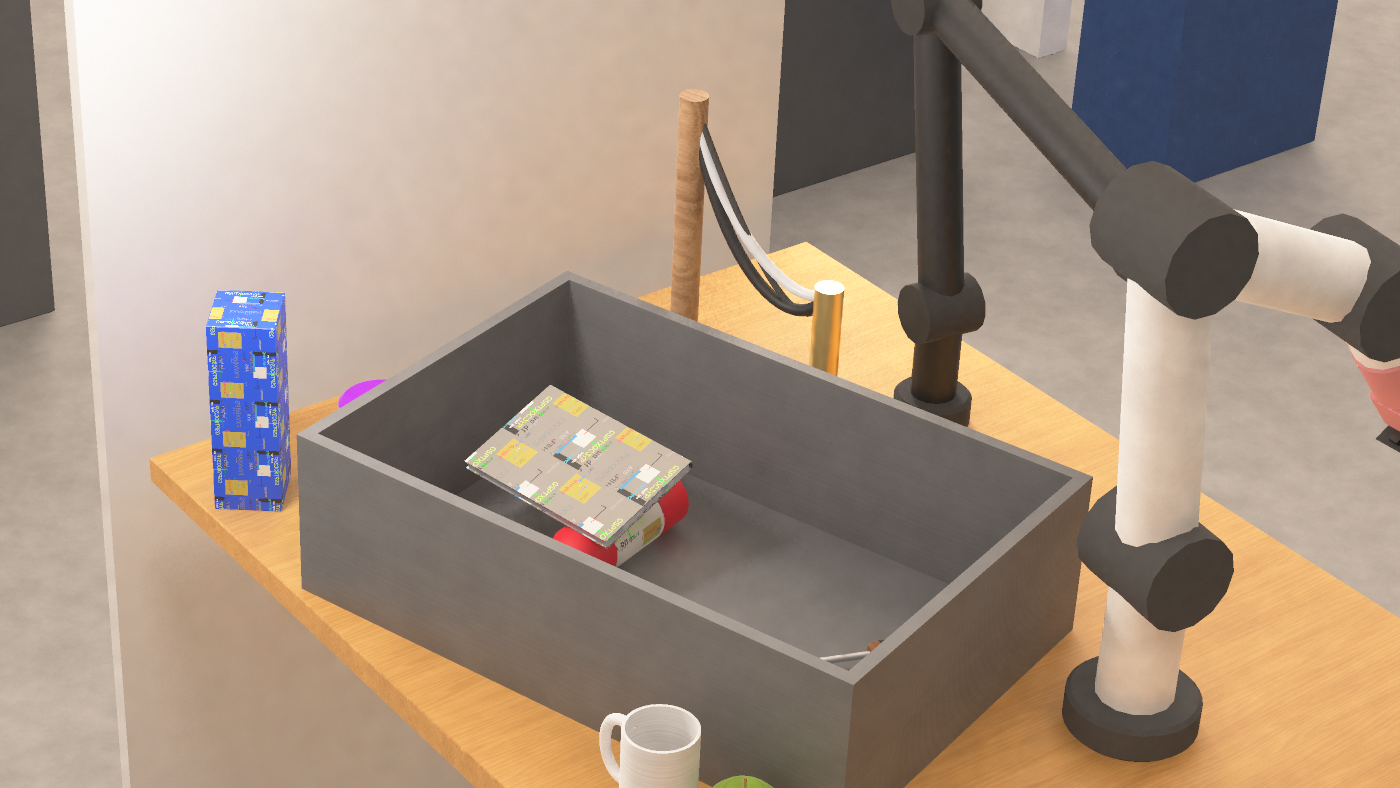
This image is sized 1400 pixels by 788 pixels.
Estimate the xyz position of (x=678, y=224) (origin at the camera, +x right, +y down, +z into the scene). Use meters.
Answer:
(-0.022, -0.170, 2.934)

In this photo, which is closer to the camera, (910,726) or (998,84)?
(910,726)

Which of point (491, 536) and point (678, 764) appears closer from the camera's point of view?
point (678, 764)

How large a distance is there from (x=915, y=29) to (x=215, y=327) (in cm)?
73.0

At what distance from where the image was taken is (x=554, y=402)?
282.9 centimetres

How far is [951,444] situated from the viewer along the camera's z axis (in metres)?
2.707

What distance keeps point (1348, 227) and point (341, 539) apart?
0.939 meters

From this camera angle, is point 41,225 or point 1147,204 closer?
point 1147,204

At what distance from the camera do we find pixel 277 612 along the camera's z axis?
3220mm

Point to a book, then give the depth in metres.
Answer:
(578,466), 2.766 metres

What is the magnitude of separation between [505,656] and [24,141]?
2.026m

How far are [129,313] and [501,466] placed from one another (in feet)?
1.419

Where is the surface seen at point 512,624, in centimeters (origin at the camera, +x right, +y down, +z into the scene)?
(-16.5, 20.3, 257.5)

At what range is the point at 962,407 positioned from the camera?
3.000 metres

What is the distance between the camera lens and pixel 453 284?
10.389 ft

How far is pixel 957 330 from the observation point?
2.955 metres

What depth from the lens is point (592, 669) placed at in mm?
2537

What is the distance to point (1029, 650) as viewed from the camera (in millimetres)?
2656
